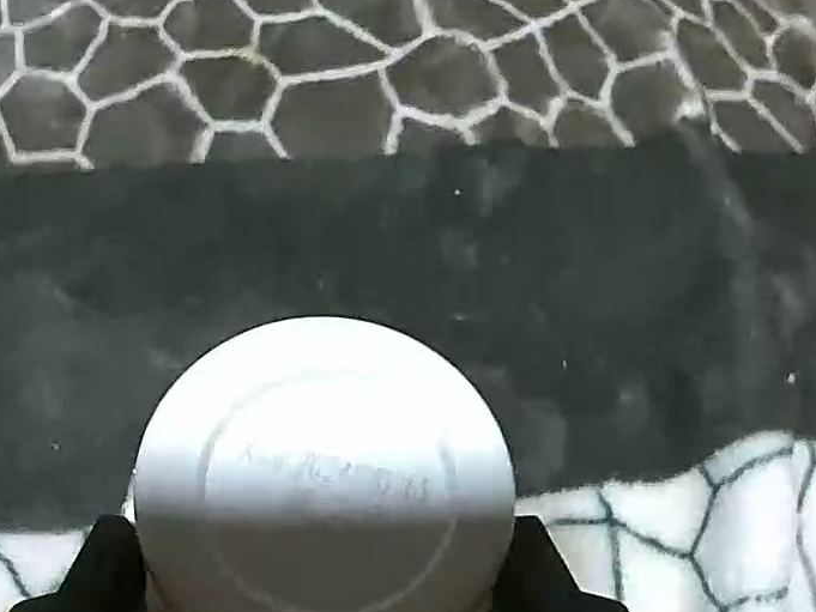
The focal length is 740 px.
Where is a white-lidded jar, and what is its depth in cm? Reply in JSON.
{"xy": [322, 480], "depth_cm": 10.6}
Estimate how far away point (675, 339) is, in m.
0.165
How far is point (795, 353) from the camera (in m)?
0.166
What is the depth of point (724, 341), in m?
0.164
